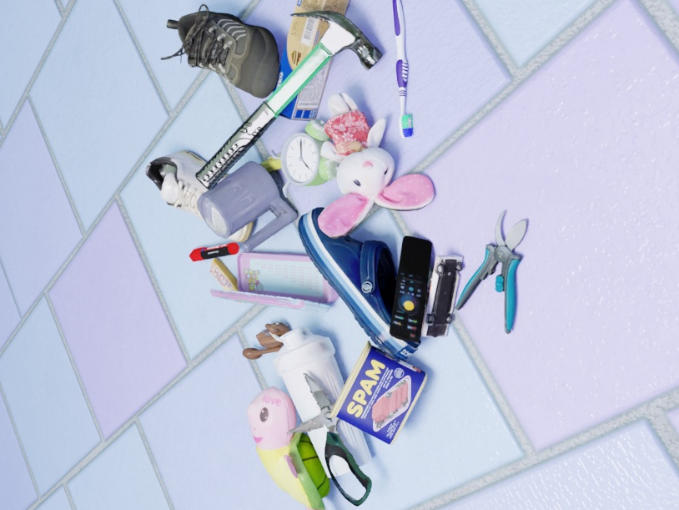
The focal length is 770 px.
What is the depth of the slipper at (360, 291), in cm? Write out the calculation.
Edge pixels: (315, 208), (418, 346)
Real span across the line of sight: about 23.8 cm
Apparent span = sqrt((418 - 315)^2 + (346 - 208)^2) = 172 px
Depth = focal length * real span / apparent span = 770 * 23.8 / 172 = 106.5 cm
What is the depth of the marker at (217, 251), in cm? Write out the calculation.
Edge pixels: (188, 255), (240, 247)
Real span across the line of sight: about 9.0 cm
Apparent span = sqrt((240 - 188)^2 + (255 - 247)^2) = 53 px
Depth = focal length * real span / apparent span = 770 * 9.0 / 53 = 130.8 cm
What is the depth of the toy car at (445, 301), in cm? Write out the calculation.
Edge pixels: (450, 256), (435, 337)
Real span across the line of sight: about 11.0 cm
Apparent span = sqrt((450 - 435)^2 + (337 - 256)^2) = 82 px
Depth = focal length * real span / apparent span = 770 * 11.0 / 82 = 103.3 cm
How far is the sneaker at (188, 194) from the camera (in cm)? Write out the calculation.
Edge pixels: (171, 153), (239, 242)
Real span across the line of sight: about 19.0 cm
Apparent span = sqrt((239 - 171)^2 + (242 - 153)^2) = 112 px
Depth = focal length * real span / apparent span = 770 * 19.0 / 112 = 130.6 cm
